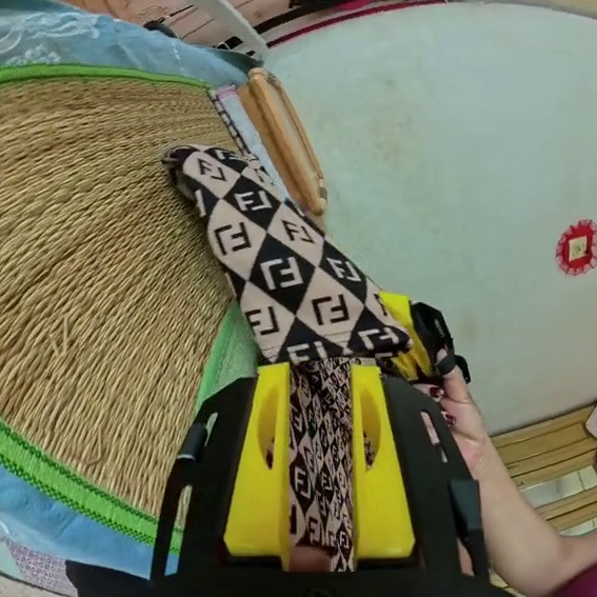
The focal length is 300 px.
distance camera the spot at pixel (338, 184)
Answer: Approximately 109.2cm.
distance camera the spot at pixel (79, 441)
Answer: Approximately 11.8cm.
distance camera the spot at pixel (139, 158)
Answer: Approximately 26.0cm.
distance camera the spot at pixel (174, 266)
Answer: Approximately 26.6cm.
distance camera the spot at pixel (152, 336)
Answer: Approximately 20.7cm.
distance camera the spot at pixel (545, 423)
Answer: Approximately 170.8cm.
